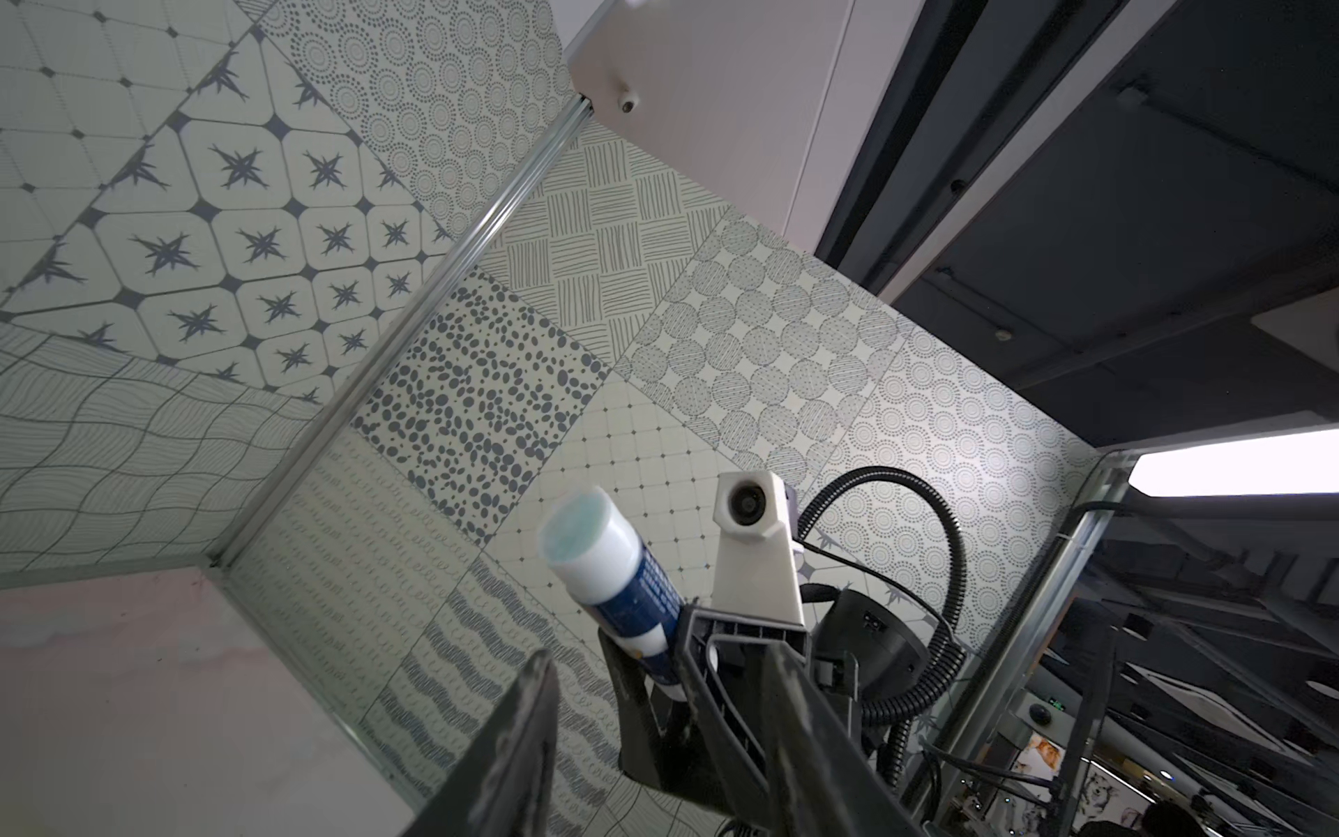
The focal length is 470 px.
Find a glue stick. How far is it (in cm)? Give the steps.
Pixel: (593, 550)
Edges: (596, 619), (662, 569)
Size in the image = √((662 - 596)² + (619 - 569)²) = 83 px
True size ≈ 2.3 cm
Distance = focal length × true size / size in the image = 470 × 2.3 / 83 = 13.0 cm
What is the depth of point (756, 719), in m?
0.181
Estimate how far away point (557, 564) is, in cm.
12.2
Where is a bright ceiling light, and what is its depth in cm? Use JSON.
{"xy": [1164, 475], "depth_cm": 57.6}
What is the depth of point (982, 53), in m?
2.069
